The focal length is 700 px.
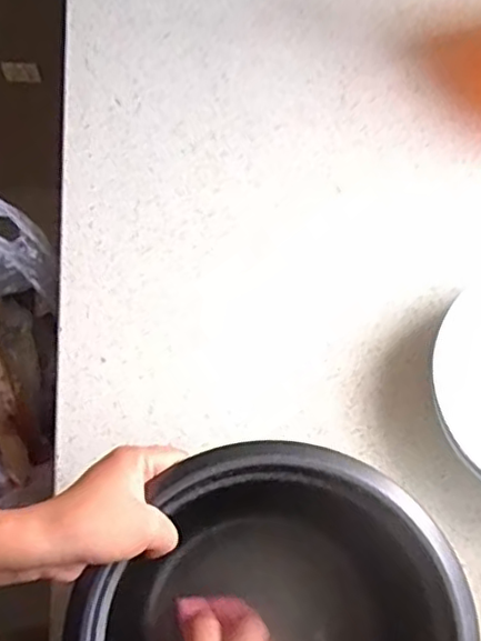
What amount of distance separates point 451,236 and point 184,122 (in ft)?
0.825

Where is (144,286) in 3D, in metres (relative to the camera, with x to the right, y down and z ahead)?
(-0.079, -0.027, 0.586)

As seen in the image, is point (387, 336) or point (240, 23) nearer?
point (387, 336)

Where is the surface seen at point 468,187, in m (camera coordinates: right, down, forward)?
(0.199, -0.114, 0.633)

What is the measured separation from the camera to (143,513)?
39.2cm

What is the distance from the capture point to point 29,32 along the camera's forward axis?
1015 millimetres

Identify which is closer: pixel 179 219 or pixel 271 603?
pixel 271 603

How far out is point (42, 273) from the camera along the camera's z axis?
0.614m

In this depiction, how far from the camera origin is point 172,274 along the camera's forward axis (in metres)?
0.591

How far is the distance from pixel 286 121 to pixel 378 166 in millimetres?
90

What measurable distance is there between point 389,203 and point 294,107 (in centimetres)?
12.0

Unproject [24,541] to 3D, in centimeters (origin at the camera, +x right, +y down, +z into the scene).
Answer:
(-11.7, 12.0, 36.7)

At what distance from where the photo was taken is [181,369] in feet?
1.858

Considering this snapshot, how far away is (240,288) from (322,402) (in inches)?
4.63

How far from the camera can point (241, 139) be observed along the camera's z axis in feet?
2.081

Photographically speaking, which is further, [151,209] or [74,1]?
[74,1]

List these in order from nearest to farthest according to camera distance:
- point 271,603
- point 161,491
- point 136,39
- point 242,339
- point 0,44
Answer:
point 161,491, point 271,603, point 242,339, point 136,39, point 0,44

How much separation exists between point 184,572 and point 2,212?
0.343 m

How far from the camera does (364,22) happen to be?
0.675m

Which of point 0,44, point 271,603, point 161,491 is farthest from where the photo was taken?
point 0,44

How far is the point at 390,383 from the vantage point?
22.51 inches

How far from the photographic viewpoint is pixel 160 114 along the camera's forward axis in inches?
25.25

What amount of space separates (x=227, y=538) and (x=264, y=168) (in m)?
0.316
